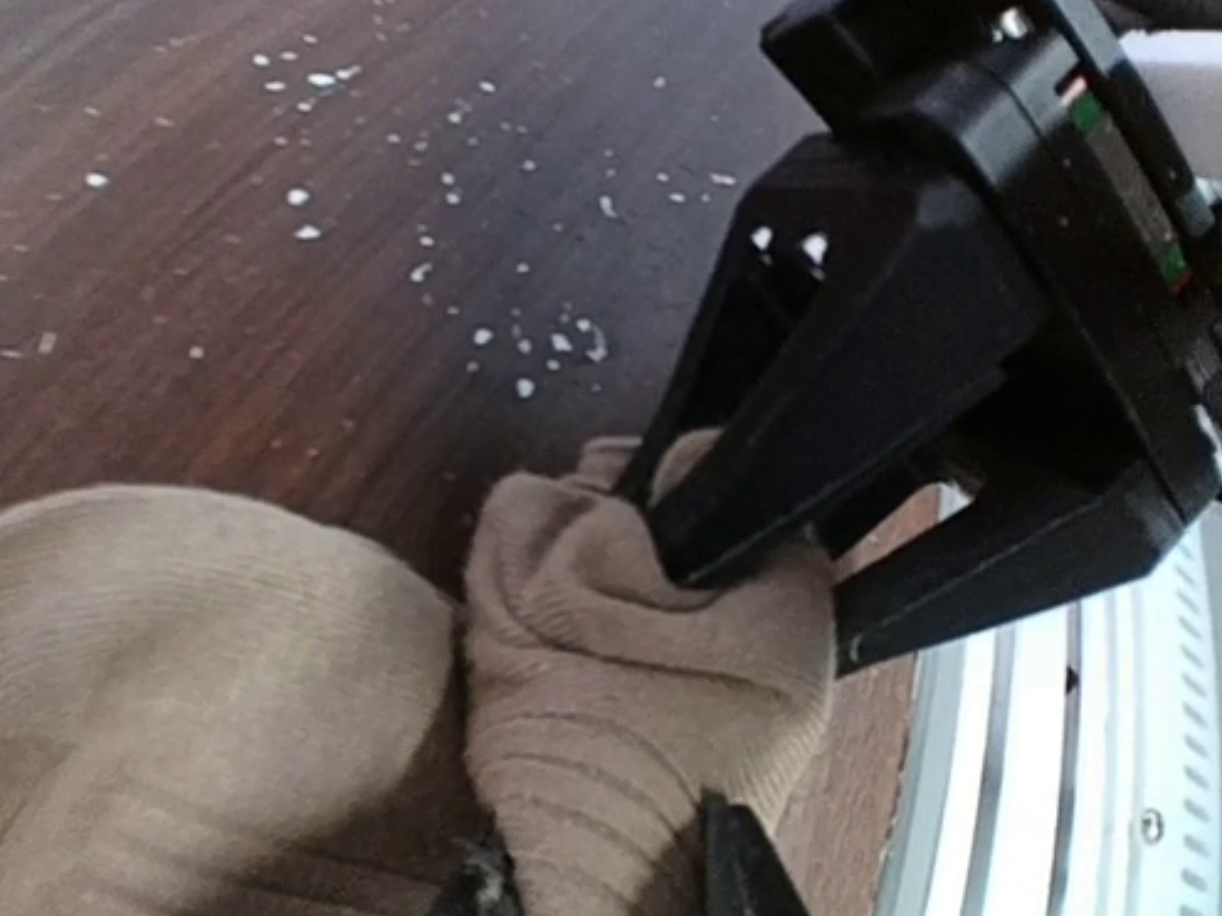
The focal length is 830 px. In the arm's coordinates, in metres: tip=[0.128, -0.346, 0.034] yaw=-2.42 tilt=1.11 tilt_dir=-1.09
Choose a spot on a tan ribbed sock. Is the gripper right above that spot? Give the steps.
Tan ribbed sock: pixel (630, 695)
Spot straight below the gripper: (615, 841)
Error right in the image ≈ -0.003 m
Error up in the image ≈ 0.016 m
Image right, in the arm's axes = (cos(yaw), sin(yaw)) = (cos(-2.42), sin(-2.42)) = (-0.751, -0.661)
Image up, in the arm's axes = (-sin(yaw), cos(yaw)) = (0.661, -0.751)
Move = error right * image right + error up * image up = -0.003 * (-0.751, -0.661) + 0.016 * (0.661, -0.751) = (0.013, -0.010) m
Goal = tip + move = (0.128, -0.346) + (0.013, -0.010) = (0.141, -0.356) m
Length of the move = sqrt(0.013^2 + (-0.010)^2) = 0.016 m
Lined up (within 0.02 m)? 0.016 < 0.02, so yes
